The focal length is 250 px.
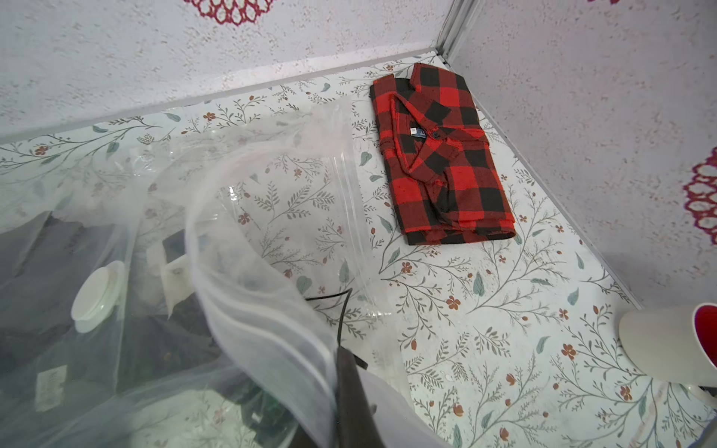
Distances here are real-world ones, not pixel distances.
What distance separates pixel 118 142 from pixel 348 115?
361 millimetres

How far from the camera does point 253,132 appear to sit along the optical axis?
1.351 ft

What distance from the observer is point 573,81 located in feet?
1.374

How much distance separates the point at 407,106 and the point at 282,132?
0.223 metres

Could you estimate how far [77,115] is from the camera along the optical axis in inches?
15.31

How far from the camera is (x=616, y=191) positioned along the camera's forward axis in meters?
0.413

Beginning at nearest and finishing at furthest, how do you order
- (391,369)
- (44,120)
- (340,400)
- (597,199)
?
(340,400)
(391,369)
(44,120)
(597,199)

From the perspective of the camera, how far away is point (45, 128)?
1.234ft

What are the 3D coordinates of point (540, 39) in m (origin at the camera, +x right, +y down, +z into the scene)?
(0.352, -0.301, 0.439)

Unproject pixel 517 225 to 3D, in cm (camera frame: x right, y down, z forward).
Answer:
(29.2, 0.5, 41.4)

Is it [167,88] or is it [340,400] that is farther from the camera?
[167,88]

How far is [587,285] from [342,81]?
1.712 feet

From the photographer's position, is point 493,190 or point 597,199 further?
point 597,199

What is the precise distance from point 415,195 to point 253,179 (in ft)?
0.810

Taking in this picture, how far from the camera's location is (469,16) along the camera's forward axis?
1.744ft

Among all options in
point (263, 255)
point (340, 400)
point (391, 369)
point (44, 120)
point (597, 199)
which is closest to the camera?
point (340, 400)

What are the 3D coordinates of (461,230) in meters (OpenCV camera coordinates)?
(0.184, 0.013, 0.382)

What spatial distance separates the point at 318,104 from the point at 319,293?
1.023ft

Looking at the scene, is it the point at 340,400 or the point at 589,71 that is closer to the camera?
the point at 340,400

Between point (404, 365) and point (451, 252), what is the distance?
16.5cm

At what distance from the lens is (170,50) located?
385 mm

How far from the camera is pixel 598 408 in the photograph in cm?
32.1

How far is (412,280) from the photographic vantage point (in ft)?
1.141
